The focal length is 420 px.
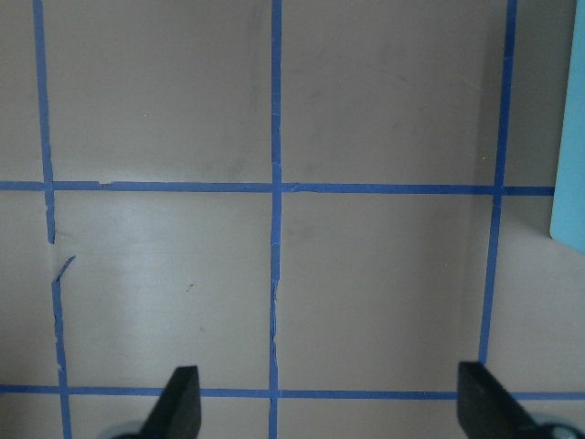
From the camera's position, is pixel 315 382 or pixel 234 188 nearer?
pixel 234 188

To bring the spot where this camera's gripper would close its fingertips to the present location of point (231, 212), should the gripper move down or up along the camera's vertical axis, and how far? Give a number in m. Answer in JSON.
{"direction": "up", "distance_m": 0.064}

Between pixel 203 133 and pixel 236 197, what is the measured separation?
75mm

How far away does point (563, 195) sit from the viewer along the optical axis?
0.442 metres

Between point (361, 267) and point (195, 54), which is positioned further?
point (361, 267)

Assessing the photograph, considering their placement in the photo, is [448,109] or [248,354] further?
[248,354]

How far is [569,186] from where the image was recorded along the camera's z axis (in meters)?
0.433

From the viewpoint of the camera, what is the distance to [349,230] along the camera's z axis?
466mm

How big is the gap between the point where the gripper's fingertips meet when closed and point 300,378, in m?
0.359

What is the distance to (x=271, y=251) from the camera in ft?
1.542

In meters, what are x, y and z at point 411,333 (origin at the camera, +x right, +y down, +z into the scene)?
(0.131, 0.134, 0.485)

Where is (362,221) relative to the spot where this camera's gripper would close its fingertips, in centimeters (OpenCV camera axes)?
(6.0, -5.4, 30.4)

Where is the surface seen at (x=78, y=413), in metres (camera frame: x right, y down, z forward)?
(-0.263, 0.236, 0.502)

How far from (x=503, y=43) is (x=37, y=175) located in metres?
0.511

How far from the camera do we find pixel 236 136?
1.474 ft

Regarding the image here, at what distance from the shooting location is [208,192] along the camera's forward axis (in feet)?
1.506

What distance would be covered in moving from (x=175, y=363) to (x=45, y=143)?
284mm

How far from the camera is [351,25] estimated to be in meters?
0.430

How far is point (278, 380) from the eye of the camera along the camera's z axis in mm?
495

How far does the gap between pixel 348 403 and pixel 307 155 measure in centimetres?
29.5

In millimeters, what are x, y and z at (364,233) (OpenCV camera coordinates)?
(73, 19, 466)

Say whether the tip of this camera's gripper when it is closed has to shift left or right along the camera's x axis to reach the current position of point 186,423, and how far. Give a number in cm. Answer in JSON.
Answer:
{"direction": "left", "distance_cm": 4.4}

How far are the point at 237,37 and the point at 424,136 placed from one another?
0.221 m

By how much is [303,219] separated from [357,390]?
21.4 cm

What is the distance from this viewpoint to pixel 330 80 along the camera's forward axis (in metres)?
0.440
